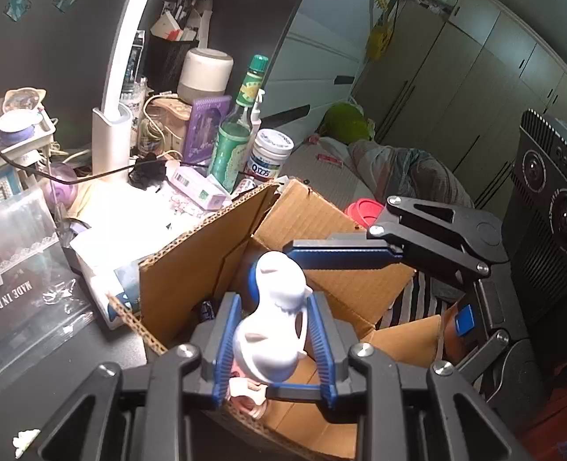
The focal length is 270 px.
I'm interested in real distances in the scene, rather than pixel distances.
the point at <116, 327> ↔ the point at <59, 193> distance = 191 millimetres.
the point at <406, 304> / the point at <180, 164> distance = 822 millimetres.
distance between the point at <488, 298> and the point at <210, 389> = 129 millimetres.
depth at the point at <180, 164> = 431 millimetres.
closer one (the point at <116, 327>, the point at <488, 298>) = The point at <488, 298>.
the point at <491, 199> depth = 2104 millimetres.
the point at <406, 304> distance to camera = 848 millimetres.
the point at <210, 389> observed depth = 69 millimetres.
